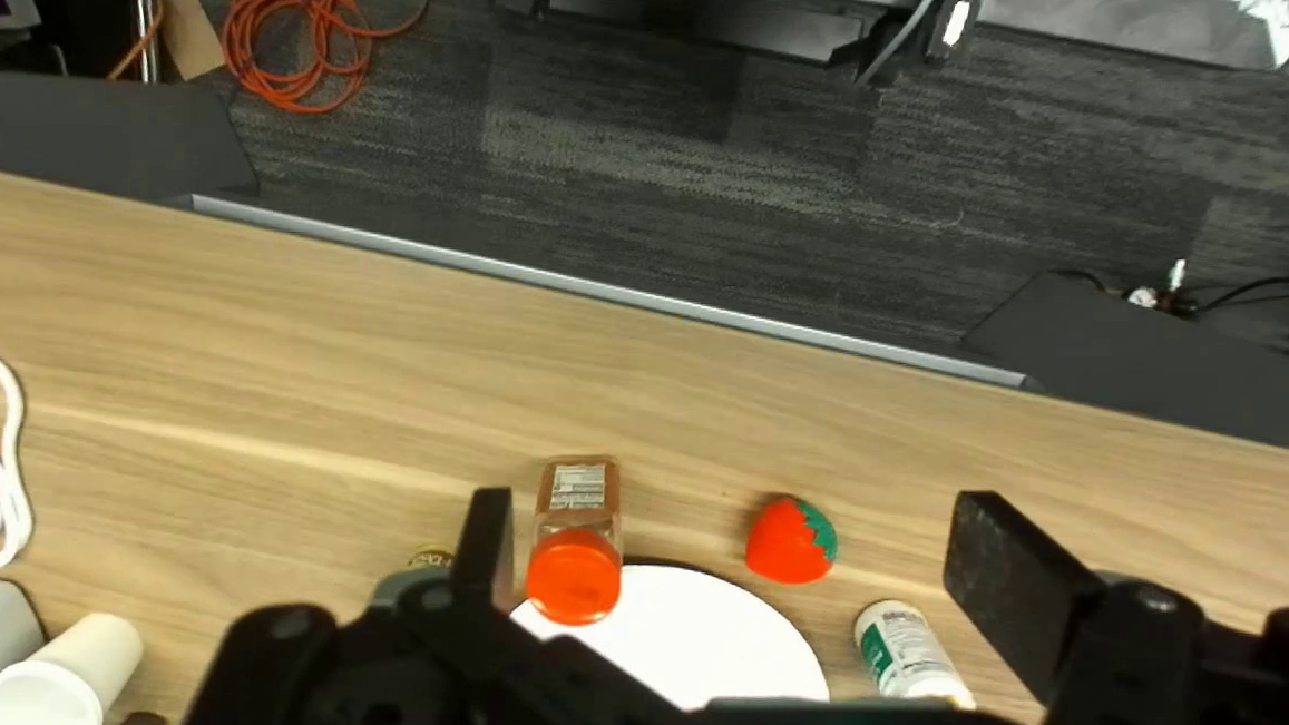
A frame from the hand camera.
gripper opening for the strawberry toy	4.8 cm
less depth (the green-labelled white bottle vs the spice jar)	the spice jar
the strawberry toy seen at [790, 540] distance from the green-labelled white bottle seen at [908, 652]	8.6 cm
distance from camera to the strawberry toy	43.1 cm
